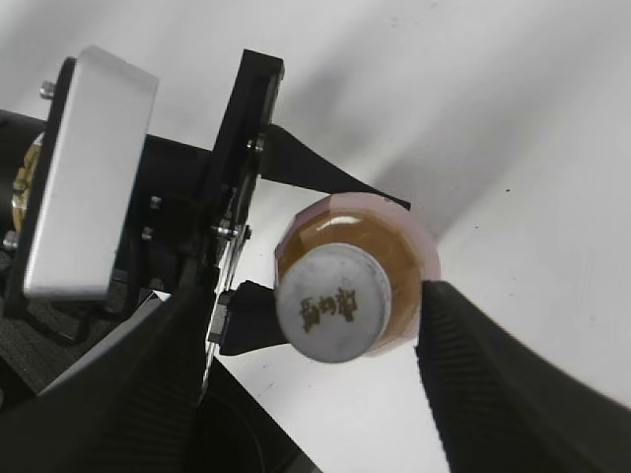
Q1. Quick one: depth of the cap at (333, 304)?
Options: 10 inches | 5 inches
A1. 5 inches

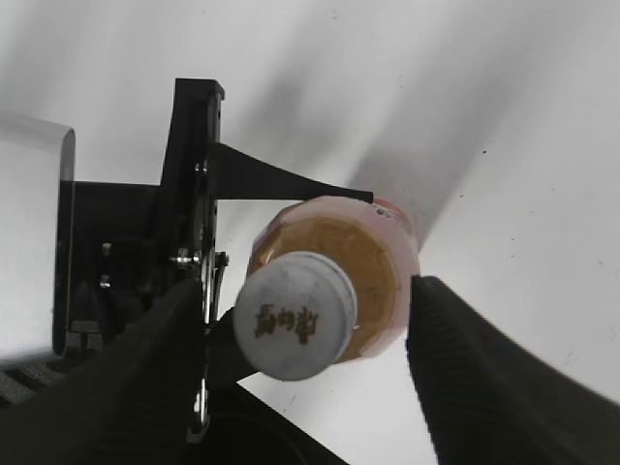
Q2. Quick one: depth of the cap at (295, 328)?
Options: 2 inches | 1 inch | 3 inches | 5 inches
A2. 5 inches

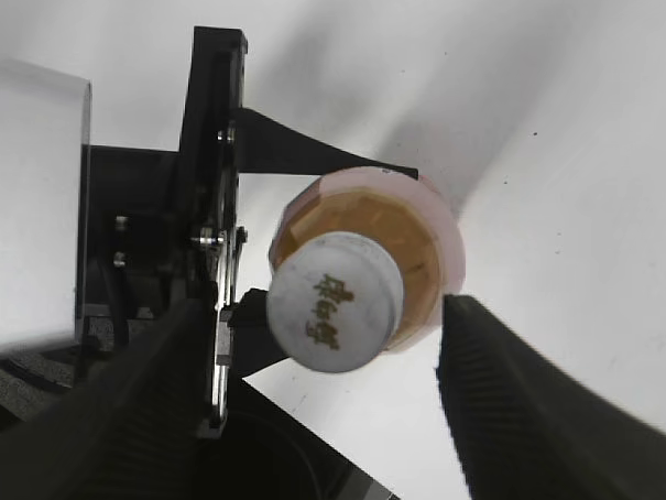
Q3. Quick one: depth of the cap at (336, 301)?
Options: 3 inches | 17 inches | 5 inches | 9 inches
A3. 5 inches

